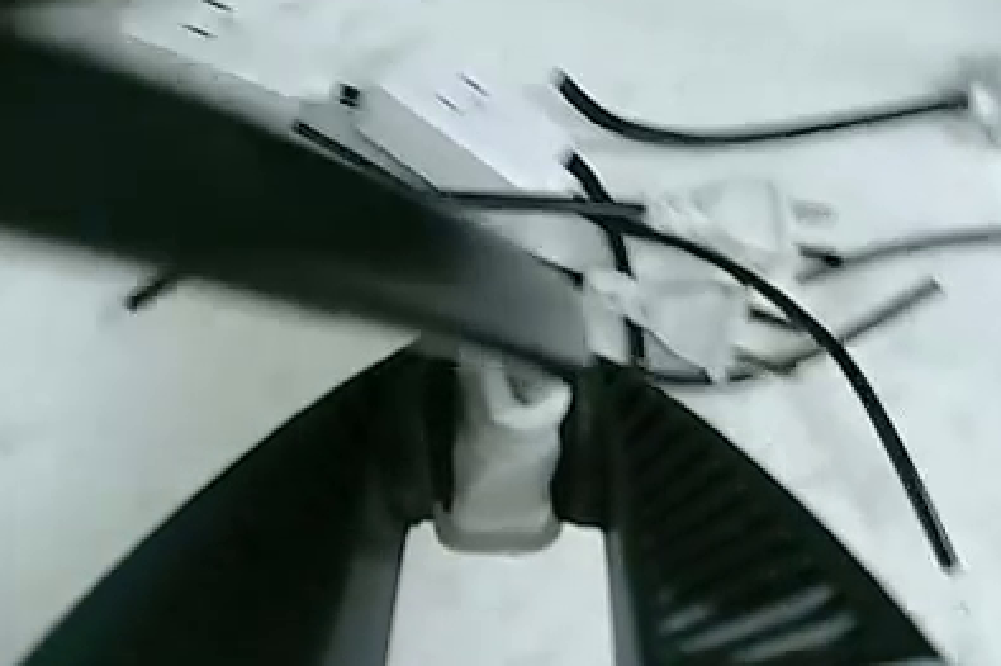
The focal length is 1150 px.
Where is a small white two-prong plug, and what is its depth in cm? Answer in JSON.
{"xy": [497, 484], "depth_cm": 12.3}
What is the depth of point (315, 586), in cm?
9.2
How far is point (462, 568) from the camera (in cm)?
24.7
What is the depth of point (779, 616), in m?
0.088
